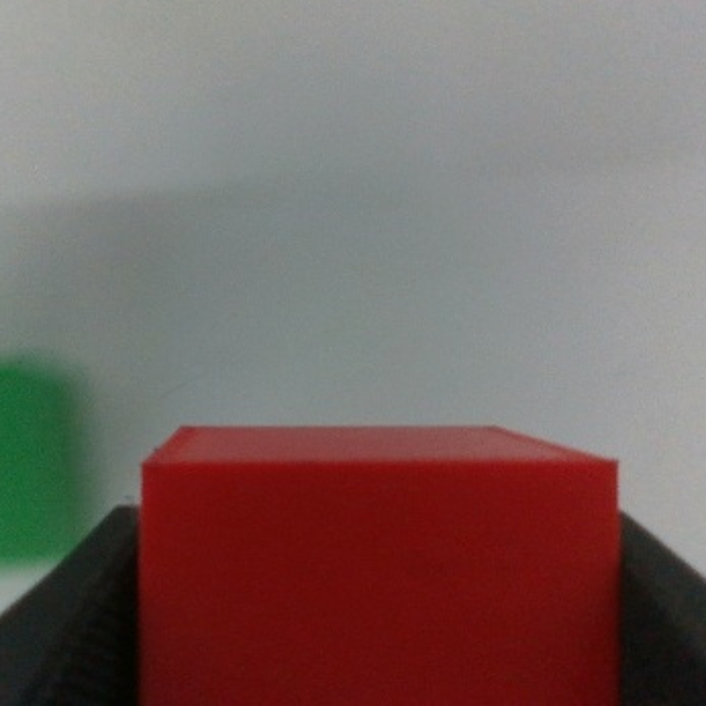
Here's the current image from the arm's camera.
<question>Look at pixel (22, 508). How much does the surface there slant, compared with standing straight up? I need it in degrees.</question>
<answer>About 82 degrees</answer>
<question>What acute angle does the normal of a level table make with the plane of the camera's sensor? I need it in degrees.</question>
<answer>About 82 degrees</answer>
